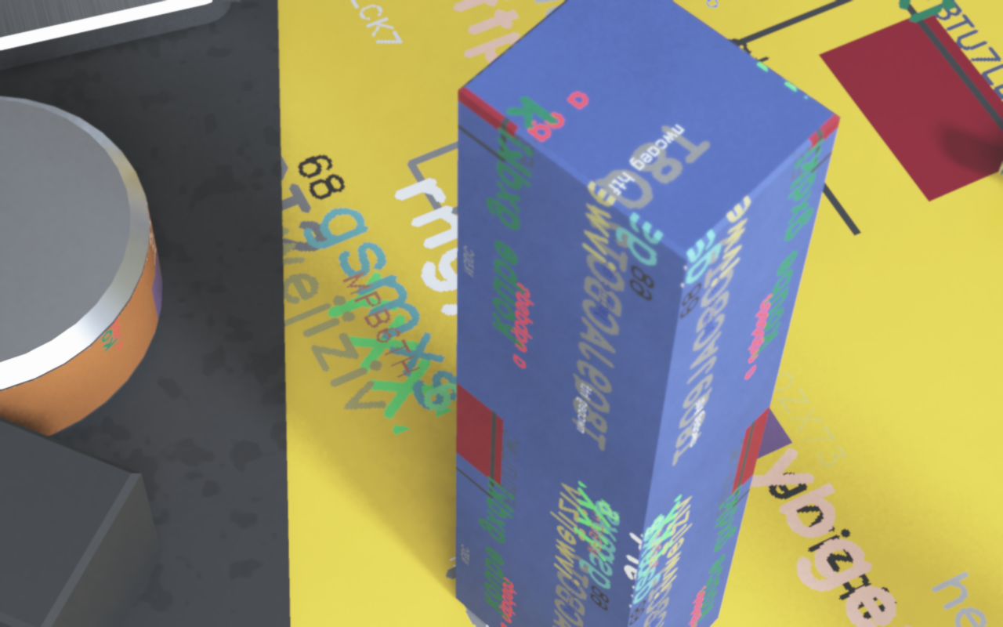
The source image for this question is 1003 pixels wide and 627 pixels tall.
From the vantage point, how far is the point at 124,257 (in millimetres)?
508

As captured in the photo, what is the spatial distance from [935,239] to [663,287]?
237mm

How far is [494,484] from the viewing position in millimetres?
441

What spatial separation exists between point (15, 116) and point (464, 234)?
19.1cm

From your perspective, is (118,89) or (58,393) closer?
(58,393)

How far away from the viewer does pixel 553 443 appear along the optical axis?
0.41 m

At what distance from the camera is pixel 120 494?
467mm

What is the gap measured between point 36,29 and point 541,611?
21.7cm

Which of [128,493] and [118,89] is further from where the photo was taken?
[118,89]

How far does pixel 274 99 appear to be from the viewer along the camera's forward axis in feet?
1.89

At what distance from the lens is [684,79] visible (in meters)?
0.35

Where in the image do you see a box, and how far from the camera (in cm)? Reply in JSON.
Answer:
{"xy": [621, 310], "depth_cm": 35.4}

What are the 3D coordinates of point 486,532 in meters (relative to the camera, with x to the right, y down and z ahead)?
(-0.003, 0.046, 0.462)

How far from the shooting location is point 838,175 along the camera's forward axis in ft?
1.87

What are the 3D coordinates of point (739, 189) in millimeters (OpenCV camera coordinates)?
(36, -19, 335)

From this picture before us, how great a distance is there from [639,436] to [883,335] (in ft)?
0.59

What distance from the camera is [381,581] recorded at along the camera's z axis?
50.6 centimetres
